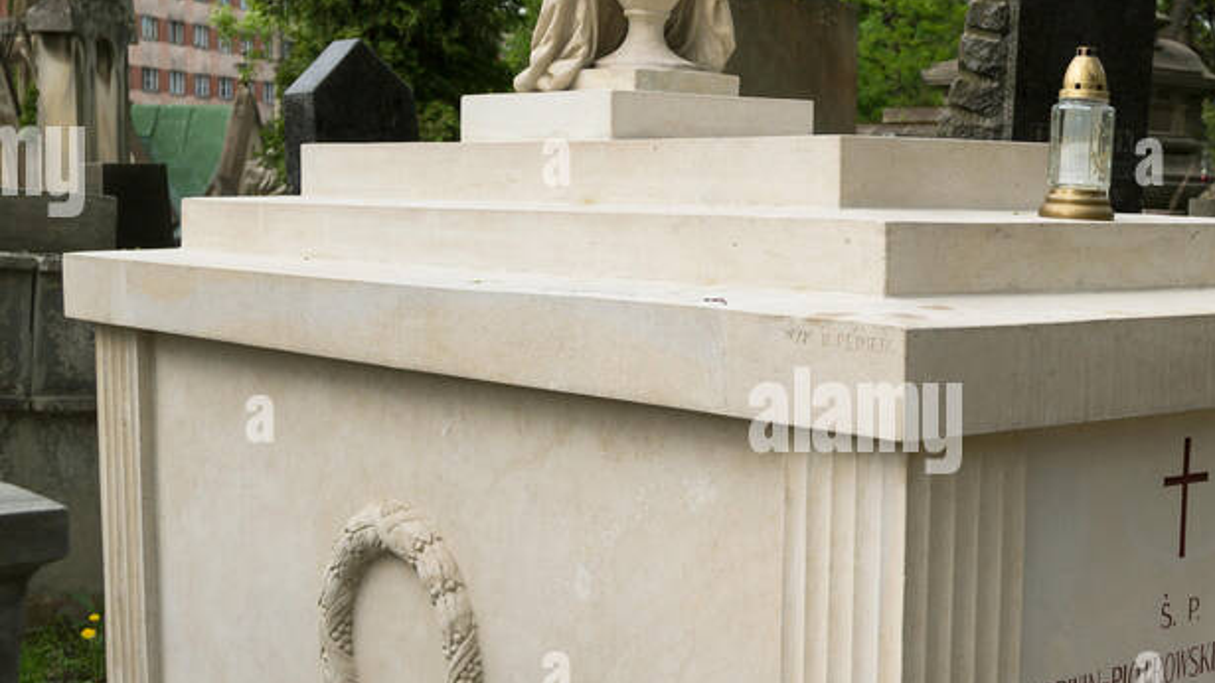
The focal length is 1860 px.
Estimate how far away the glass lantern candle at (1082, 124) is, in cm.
372.3
